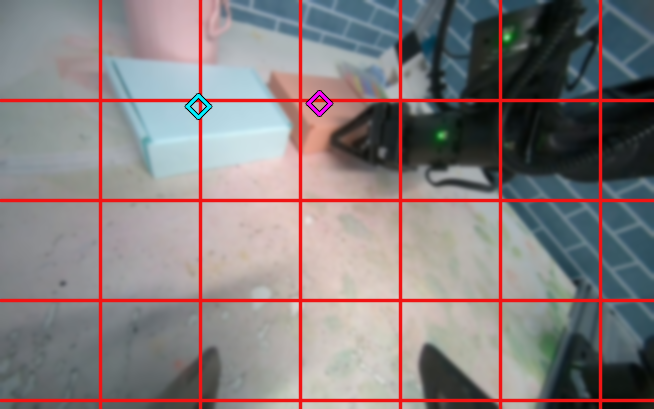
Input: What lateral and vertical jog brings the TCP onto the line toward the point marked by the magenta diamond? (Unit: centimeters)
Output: 0.6 cm to the right, 8.4 cm up.
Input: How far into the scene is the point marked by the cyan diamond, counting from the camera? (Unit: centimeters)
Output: 23.1 cm.
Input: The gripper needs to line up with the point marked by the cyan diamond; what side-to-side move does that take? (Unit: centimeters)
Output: 11.8 cm to the left.
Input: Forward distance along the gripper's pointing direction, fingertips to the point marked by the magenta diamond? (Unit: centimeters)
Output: 30.5 cm.
